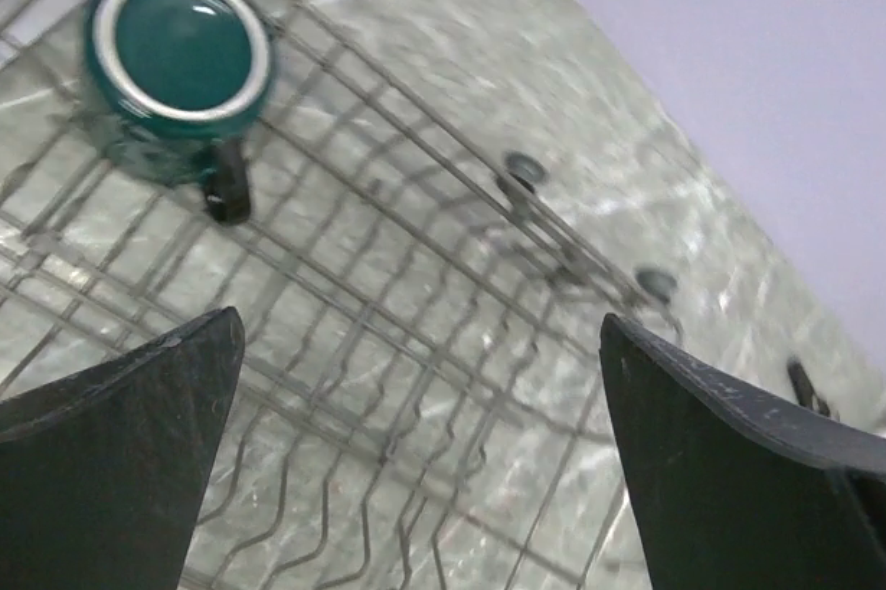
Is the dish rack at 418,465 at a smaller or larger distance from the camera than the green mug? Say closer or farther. Farther.
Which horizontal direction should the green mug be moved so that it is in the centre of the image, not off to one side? Right.
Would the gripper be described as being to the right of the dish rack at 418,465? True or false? True.
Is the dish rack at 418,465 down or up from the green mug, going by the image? Down.
